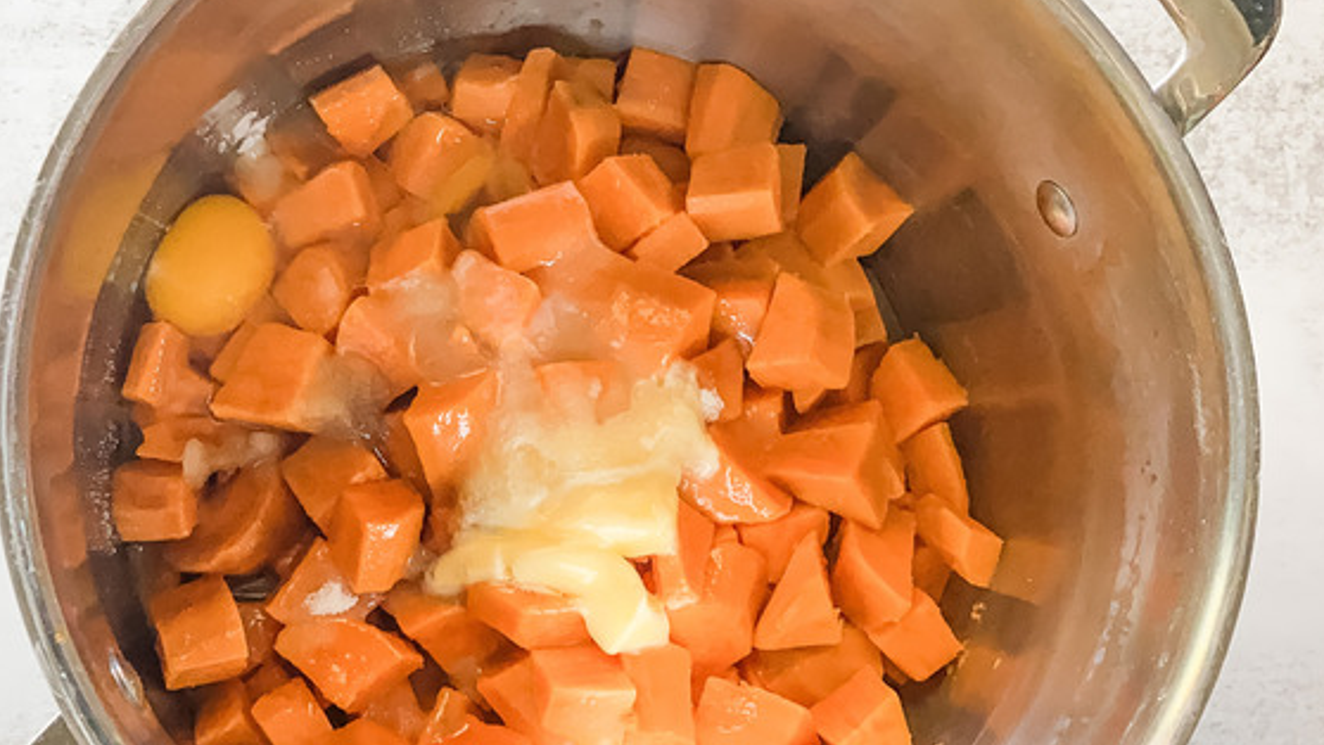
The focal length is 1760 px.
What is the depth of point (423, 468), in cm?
43.4
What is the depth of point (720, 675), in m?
0.442
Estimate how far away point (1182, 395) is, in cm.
38.1
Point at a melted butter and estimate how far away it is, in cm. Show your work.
Pixel: (582, 499)
Edges: (452, 591), (689, 368)
Apparent size = sqrt((689 - 452)**2 + (591 - 368)**2) = 325 px
Actual size ~ 8.0 cm
Distance = focal length * actual size / apparent size = 1760 * 8.0 / 325 = 43.3 cm
